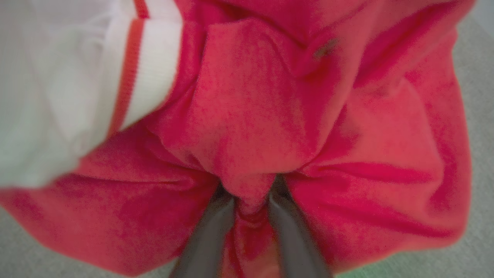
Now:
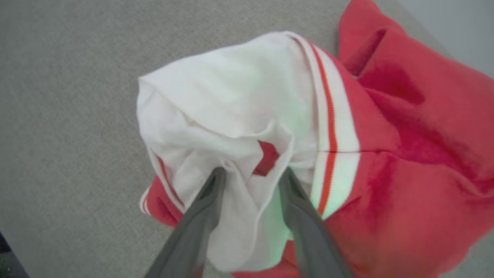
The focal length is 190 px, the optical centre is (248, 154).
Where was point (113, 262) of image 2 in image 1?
out of view
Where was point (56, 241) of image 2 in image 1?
out of view
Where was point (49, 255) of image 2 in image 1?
out of view
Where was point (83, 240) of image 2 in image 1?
out of view
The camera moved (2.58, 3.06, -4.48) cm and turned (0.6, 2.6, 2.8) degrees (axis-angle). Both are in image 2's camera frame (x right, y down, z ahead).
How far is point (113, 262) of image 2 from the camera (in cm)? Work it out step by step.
Match in image 1: out of view, so can't triangulate
Estimated depth ≈ 13.3 cm
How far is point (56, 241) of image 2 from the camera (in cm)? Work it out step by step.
Match in image 1: out of view, so can't triangulate
Estimated depth ≈ 13.8 cm
